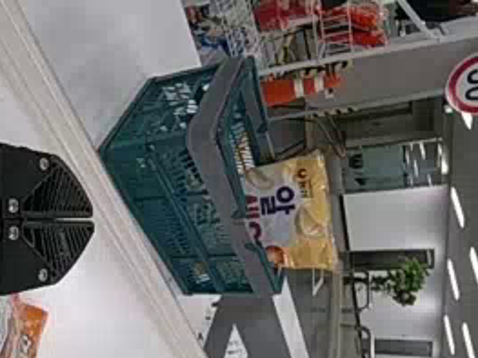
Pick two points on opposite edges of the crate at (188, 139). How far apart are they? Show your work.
Real size ≈ 32.8 cm
Edges: (170, 77), (217, 292)
Apparent size = sqrt((217 - 170)^2 + (292 - 77)^2) = 220 px
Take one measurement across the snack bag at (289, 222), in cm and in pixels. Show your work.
Real size ≈ 16.3 cm
Edges: (282, 163), (295, 267)
Apparent size = sqrt((295 - 282)^2 + (267 - 163)^2) = 105 px
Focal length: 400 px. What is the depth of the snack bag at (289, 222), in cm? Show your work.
Depth = focal length * real size / apparent size = 400 * 16.3 / 105 = 62.1 cm
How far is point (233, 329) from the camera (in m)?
2.880
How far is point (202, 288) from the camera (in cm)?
63.7
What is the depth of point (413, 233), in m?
9.478
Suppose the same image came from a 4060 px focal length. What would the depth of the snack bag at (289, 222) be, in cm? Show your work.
Depth = focal length * real size / apparent size = 4060 * 16.3 / 105 = 630.3 cm
